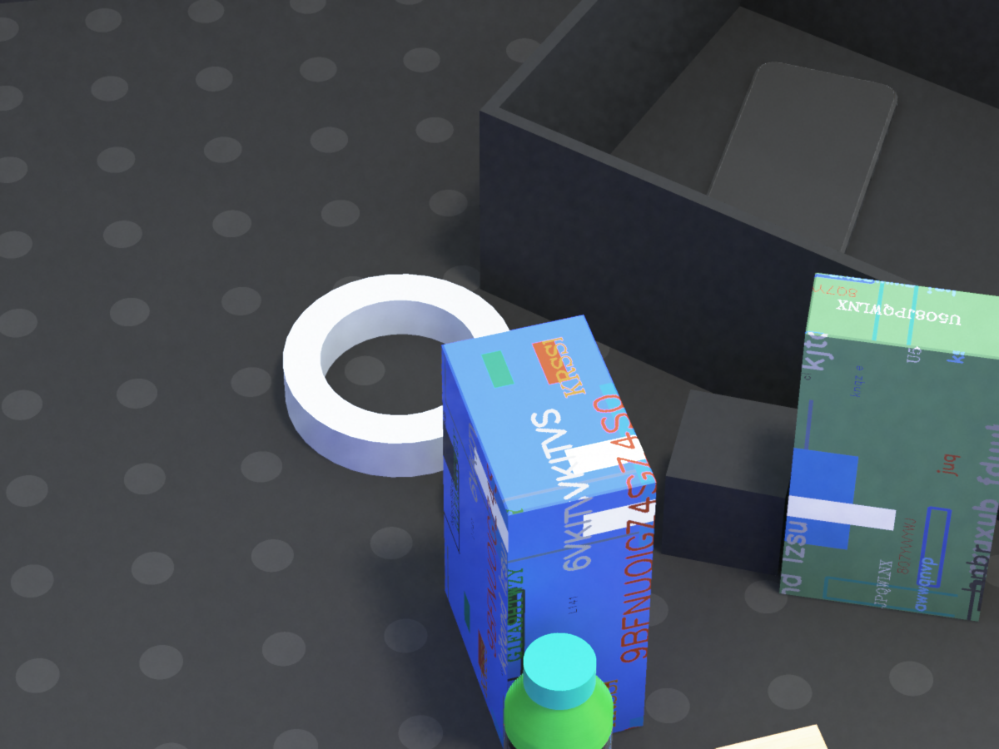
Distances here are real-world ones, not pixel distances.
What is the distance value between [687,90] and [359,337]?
247mm

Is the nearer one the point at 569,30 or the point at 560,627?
the point at 560,627

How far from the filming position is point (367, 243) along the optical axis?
1.679m

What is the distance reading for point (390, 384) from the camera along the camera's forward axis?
5.289ft

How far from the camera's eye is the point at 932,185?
5.591ft

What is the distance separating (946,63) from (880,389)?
37.7 centimetres

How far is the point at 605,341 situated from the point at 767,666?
210 mm

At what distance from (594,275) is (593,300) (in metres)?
0.018

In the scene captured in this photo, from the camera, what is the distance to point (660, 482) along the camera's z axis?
1.570 metres

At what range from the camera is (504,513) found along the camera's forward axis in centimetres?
134.6

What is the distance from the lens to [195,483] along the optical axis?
156.9 cm

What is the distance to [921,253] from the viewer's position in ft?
5.480

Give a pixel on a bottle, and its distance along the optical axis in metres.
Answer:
(559, 698), 1.365 metres

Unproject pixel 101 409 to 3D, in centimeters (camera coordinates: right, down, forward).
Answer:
(-19.1, 1.7, 160.1)

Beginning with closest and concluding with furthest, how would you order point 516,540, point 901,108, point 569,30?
point 516,540 < point 569,30 < point 901,108

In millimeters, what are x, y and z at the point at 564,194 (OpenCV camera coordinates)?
(31, -85, 1574)

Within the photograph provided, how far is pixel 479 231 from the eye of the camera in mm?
1627

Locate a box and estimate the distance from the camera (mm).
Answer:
(545, 509), 1344 mm

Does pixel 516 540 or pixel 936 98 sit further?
pixel 936 98
